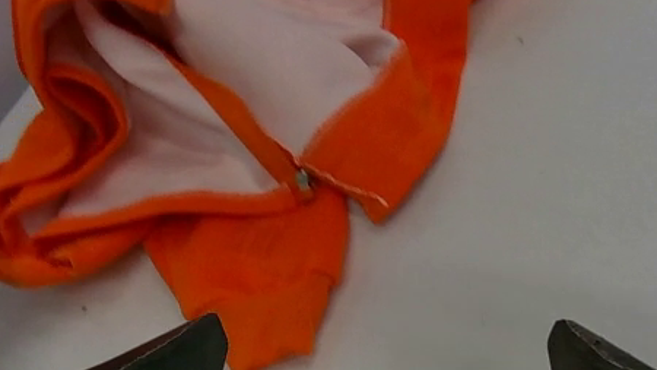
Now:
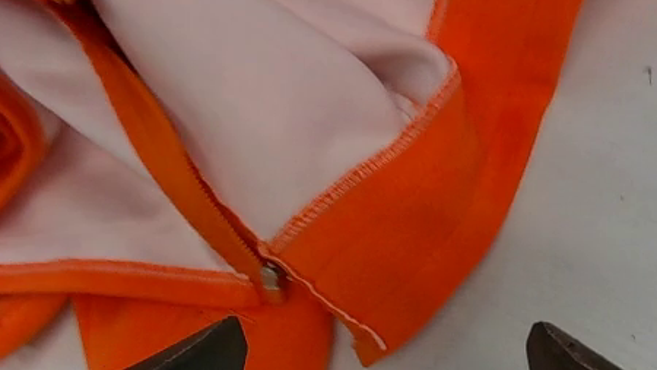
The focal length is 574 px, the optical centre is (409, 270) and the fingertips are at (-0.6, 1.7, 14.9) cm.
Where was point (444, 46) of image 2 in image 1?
[393, 31]
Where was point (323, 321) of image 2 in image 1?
[341, 206]
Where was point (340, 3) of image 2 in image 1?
[325, 22]
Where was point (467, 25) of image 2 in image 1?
[405, 21]
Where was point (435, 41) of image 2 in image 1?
[388, 29]
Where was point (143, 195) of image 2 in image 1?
[207, 147]
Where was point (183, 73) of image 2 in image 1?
[237, 60]
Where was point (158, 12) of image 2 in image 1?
[218, 26]
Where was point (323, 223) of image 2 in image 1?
[334, 134]
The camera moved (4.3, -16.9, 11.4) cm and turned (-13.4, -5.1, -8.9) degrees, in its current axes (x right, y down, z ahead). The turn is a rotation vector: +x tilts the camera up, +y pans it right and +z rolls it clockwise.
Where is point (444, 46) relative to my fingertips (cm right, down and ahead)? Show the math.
Match in image 1: (393, 31)
Lens distortion: small
Corrected for the turn = (393, 31) rotated by (13.4, 5.1, 8.9) degrees = (500, -144)
Shift in y = -144 - 46 = -190 px
Pixels from centre = -144 - 270 = -414 px
Depth = (focal length * move down - pixels from centre * move ahead) / shift = (574 * (-16.9) - (-414) * 11.4) / (-190) = (-9700.6 - (-4719.6)) / (-190) = -4981 / (-190) = 26.2 cm
Right of the camera = (x - centre x) * depth / focal length = (444 - 409) * 26.2 / 574 = 1.6 cm
Down from the camera = (y - centre y) * depth / focal length = (46 - 270) * 26.2 / 574 = -10.2 cm
From the fingertips = (right, down, depth) - fingertips = (1.6, -10.2, 26.2) - (-0.6, 1.7, 14.9) = (2.2, -11.9, 11.3) cm
Between the fingers? no
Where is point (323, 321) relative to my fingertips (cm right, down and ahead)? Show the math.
Match in image 1: (341, 206)
Lens distortion: small
Corrected for the turn = (341, 206) rotated by (13.4, 5.1, 8.9) degrees = (412, 59)
Shift in y = 59 - 321 = -262 px
Pixels from centre = 59 - 270 = -211 px
Depth = (focal length * move down - pixels from centre * move ahead) / shift = (574 * (-16.9) - (-211) * 11.4) / (-262) = (-9700.6 - (-2405.4)) / (-262) = -7295.2 / (-262) = 27.8 cm
Right of the camera = (x - centre x) * depth / focal length = (323 - 409) * 27.8 / 574 = -4.2 cm
Down from the camera = (y - centre y) * depth / focal length = (321 - 270) * 27.8 / 574 = 2.5 cm
From the fingertips = (right, down, depth) - fingertips = (-4.2, 2.5, 27.8) - (-0.6, 1.7, 14.9) = (-3.6, 0.8, 12.9) cm
Between the fingers? no
